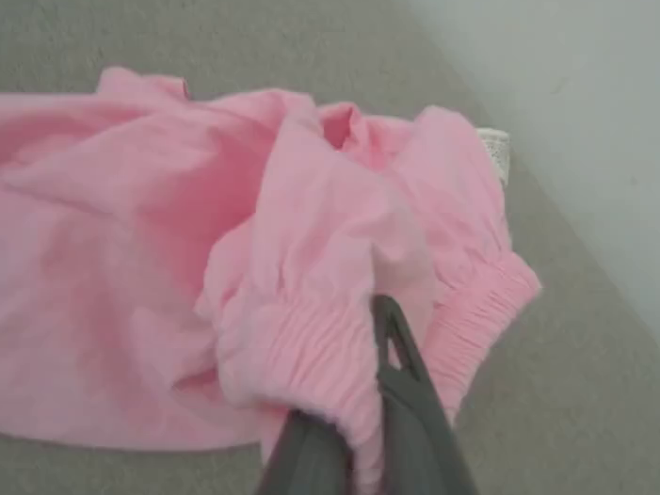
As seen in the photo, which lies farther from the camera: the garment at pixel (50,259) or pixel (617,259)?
pixel (617,259)
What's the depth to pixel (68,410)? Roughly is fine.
18 centimetres
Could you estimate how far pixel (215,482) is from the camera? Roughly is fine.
19 centimetres
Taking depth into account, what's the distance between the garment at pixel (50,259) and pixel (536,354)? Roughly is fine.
25 centimetres
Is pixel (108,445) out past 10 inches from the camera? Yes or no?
no
